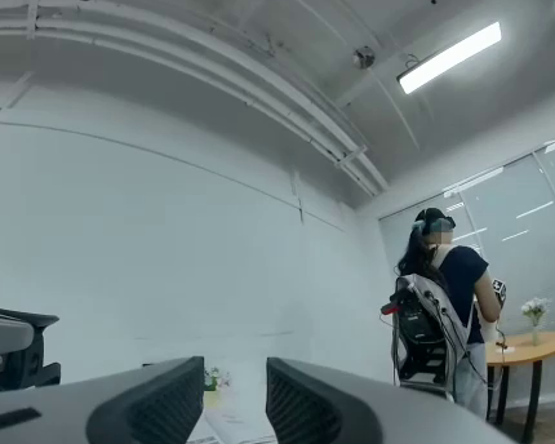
<question>When you look at this photo, can you tell me which of the two, the surface at [283, 288] or the surface at [81, 245], is positioned farther away from the camera that took it?</question>
<answer>the surface at [283, 288]</answer>
<question>Figure out whether the surface at [334, 229] or the surface at [267, 156] is nearer the camera.</question>
<answer>the surface at [267, 156]</answer>
<question>How much distance separates the camera from the surface at [365, 218] (feet)? Roughly is fine.</question>
<answer>9 ft</answer>
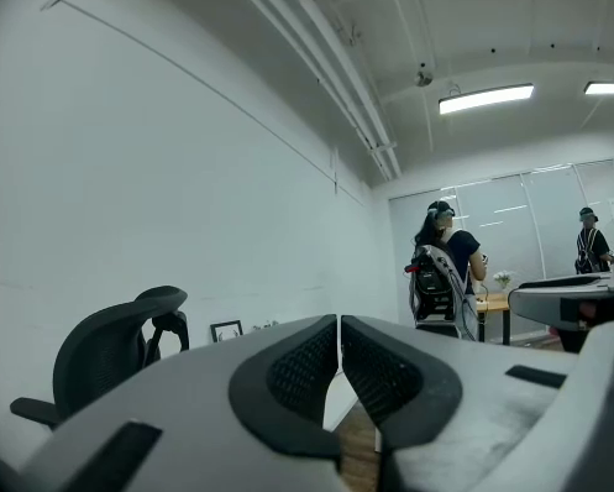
<question>When you look at this photo, can you tell me which of the two, the surface at [318, 288] or the surface at [472, 216], is positioned farther away from the camera that took it?</question>
<answer>the surface at [472, 216]</answer>
<question>Figure out whether the surface at [340, 382] or the surface at [457, 124] is nearer the camera.</question>
<answer>the surface at [340, 382]</answer>
<question>How much distance separates the camera from the surface at [332, 214] (feet)? Roughly is fine.</question>
<answer>6 ft</answer>
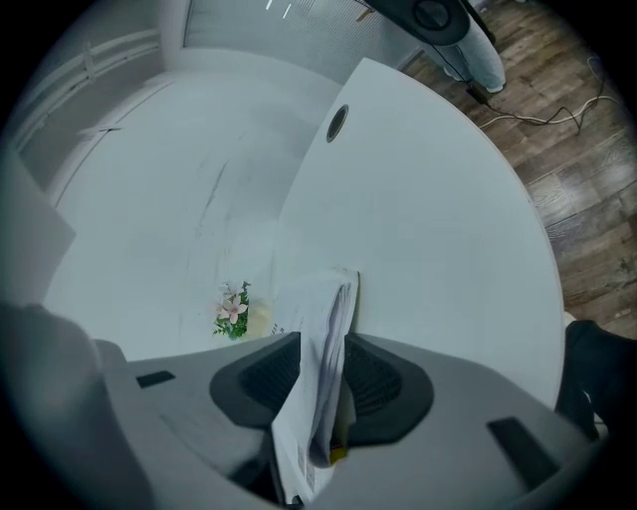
<question>When you look at this photo, can you tell me which of the two, the surface at [186, 300] or the surface at [460, 283], is positioned farther away from the camera that took it?</question>
<answer>the surface at [186, 300]</answer>
<question>Figure out whether the surface at [245, 173] or the surface at [258, 272] is nearer the camera.</question>
<answer>the surface at [258, 272]</answer>
<question>How much distance separates the camera from the surface at [240, 307] (feet)? Roughly is fine.</question>
<answer>1 ft</answer>
